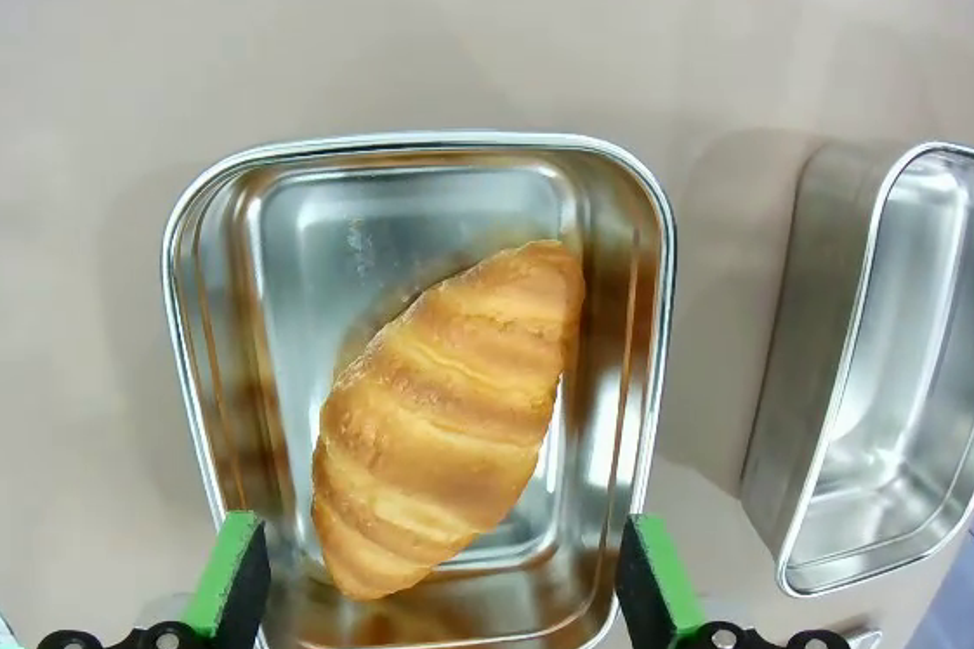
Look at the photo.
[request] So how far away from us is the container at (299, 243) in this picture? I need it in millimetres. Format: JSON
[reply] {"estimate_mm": 195}
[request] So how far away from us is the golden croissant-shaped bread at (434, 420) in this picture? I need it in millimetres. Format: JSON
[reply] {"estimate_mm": 179}
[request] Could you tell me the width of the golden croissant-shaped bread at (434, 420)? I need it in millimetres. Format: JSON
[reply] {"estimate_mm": 67}
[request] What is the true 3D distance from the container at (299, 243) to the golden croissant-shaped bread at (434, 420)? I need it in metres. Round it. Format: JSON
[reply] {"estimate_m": 0.07}
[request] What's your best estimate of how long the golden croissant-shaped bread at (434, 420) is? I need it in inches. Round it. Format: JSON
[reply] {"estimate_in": 5}
